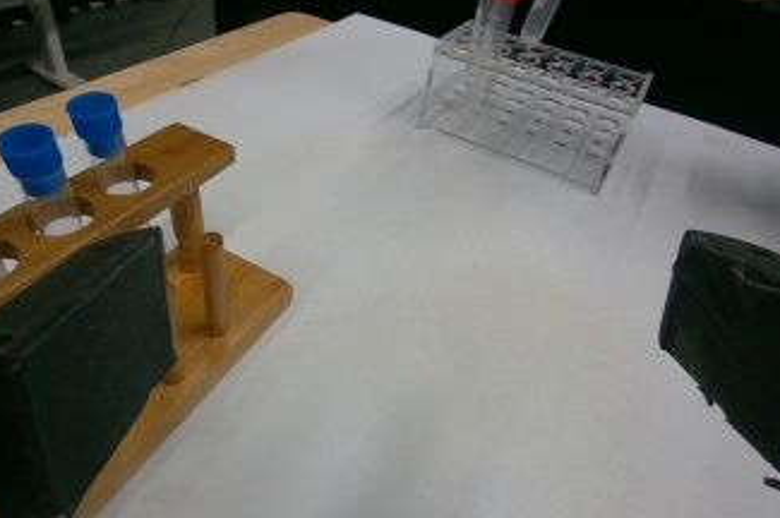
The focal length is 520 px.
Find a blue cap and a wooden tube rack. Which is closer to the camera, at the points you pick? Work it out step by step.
Blue cap: pixel (92, 111), depth ≈ 17.8 cm
Wooden tube rack: pixel (178, 157), depth ≈ 22.1 cm
Comparison: 17.8 < 22.1
Closer to the camera: blue cap
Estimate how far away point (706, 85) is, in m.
0.878
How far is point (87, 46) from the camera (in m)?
1.896
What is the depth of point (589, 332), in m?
0.288
